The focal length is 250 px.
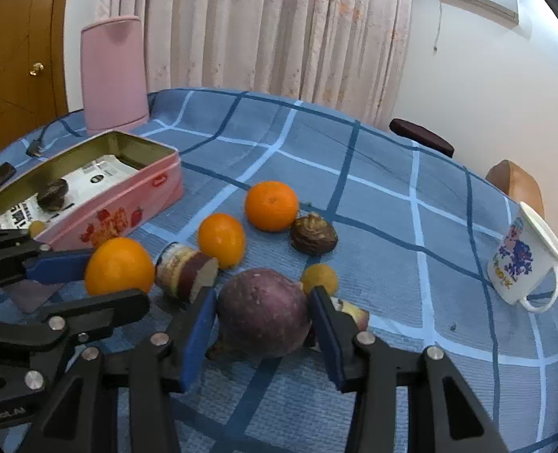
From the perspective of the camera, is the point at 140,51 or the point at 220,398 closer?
the point at 220,398

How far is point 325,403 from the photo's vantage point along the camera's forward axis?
109 mm

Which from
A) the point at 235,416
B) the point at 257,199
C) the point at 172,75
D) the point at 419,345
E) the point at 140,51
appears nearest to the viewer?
the point at 235,416

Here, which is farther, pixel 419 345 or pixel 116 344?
pixel 419 345

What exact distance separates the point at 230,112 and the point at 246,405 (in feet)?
1.342

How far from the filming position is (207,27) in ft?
2.645

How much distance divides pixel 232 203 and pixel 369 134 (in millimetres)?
251

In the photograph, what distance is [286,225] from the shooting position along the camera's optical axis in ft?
0.662

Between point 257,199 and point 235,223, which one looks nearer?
point 235,223

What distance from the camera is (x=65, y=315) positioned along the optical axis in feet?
0.205

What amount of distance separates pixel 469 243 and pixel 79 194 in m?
0.491

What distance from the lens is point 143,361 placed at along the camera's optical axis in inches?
2.35

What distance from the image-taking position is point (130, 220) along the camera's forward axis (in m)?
0.177

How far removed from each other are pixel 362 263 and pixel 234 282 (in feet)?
0.408

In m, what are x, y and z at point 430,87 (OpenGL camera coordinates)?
(1.516, 1.352, -1.754)

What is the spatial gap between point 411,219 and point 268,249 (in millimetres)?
184

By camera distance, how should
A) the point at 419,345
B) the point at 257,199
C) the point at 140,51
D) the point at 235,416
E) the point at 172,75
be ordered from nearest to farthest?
1. the point at 235,416
2. the point at 419,345
3. the point at 257,199
4. the point at 140,51
5. the point at 172,75

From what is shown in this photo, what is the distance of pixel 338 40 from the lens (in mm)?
1283

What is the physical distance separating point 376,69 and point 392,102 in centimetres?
50.7

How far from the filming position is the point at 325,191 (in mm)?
277

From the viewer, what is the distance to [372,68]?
5.391 feet

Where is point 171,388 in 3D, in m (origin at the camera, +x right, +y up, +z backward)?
(-0.033, -0.052, -0.059)

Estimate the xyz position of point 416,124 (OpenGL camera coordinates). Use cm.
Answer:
(141.1, 103.8, -203.5)
